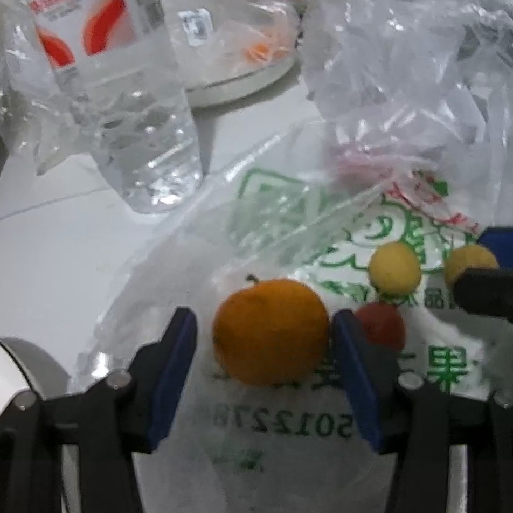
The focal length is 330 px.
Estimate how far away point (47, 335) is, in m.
0.159
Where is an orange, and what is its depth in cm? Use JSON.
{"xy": [270, 330], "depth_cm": 10.6}
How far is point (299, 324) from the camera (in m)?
0.108
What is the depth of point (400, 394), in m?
0.070
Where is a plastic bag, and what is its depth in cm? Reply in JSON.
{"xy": [229, 21], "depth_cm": 23.9}
